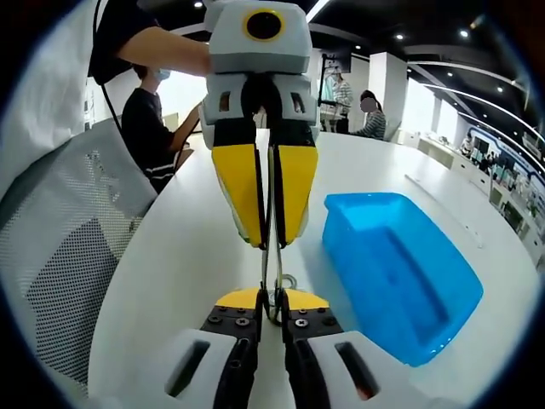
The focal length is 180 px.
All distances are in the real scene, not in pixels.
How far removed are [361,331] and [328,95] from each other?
2.083 metres

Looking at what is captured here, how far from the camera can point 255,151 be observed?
3.13 inches

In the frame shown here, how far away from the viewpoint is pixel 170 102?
3006 mm

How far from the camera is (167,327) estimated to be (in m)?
0.100

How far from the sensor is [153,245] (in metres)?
0.170

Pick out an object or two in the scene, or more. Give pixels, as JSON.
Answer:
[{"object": "thin metal tweezers", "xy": [279, 266]}]

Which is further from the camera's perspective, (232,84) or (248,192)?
(232,84)

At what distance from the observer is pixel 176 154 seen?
664 mm

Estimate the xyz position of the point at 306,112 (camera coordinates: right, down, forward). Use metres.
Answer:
(0.020, -0.058, 0.097)

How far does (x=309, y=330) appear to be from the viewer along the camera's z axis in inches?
2.46

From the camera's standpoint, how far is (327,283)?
0.481 feet

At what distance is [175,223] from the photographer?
20.5cm

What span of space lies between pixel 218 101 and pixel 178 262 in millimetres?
149

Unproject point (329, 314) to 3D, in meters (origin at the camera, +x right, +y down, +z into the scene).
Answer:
(0.027, 0.051, 0.073)

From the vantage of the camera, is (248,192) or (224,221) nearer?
(248,192)

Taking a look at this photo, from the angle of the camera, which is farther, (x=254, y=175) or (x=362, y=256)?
(x=362, y=256)

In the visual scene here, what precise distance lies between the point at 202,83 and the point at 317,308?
447.8cm

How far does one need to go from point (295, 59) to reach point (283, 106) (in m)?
0.049
